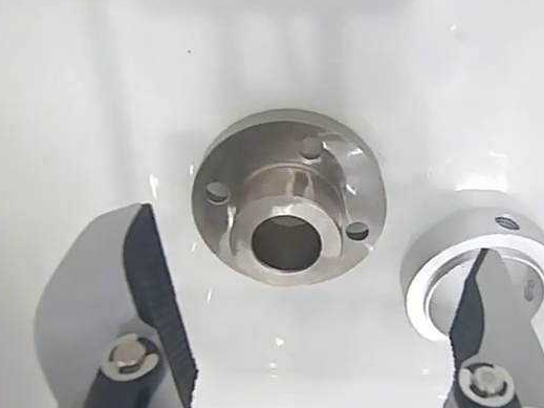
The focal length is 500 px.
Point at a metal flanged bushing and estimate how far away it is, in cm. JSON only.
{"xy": [288, 190], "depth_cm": 12.6}
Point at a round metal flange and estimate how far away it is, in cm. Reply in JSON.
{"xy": [437, 262], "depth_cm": 15.3}
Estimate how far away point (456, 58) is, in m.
0.13
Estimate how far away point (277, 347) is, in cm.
19.1
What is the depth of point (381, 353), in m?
0.19
